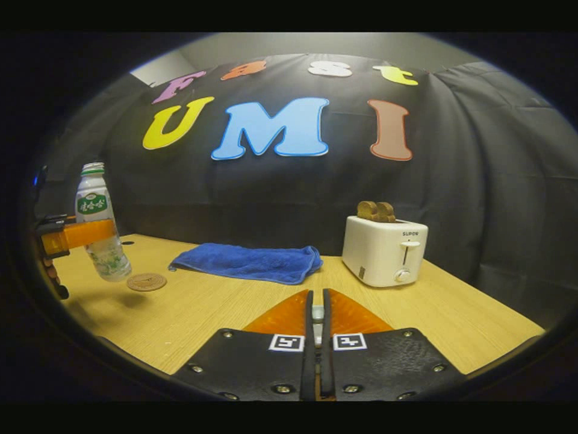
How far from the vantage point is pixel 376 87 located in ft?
1.722

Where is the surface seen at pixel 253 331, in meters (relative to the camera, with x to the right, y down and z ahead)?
(-0.019, 0.063, 0.077)

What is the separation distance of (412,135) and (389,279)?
1.801 ft

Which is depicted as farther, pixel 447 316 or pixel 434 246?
pixel 434 246

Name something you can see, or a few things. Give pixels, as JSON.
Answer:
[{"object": "round brown coaster", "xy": [146, 281]}]

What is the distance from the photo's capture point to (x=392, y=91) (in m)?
0.515

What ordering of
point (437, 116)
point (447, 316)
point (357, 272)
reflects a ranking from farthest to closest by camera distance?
point (437, 116) → point (357, 272) → point (447, 316)

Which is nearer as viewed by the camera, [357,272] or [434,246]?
[357,272]

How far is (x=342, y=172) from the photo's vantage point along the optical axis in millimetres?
543

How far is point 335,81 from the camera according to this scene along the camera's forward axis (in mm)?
548

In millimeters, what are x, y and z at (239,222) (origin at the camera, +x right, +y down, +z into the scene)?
(-159, 20, 605)

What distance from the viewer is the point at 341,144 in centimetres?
53.7

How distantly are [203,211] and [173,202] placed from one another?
0.143m

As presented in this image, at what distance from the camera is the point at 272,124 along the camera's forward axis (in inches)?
22.30

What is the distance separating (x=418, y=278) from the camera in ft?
1.166

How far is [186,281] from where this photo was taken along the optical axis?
1.130ft

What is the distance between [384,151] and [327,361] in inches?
24.75

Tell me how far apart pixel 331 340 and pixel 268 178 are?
0.551 m
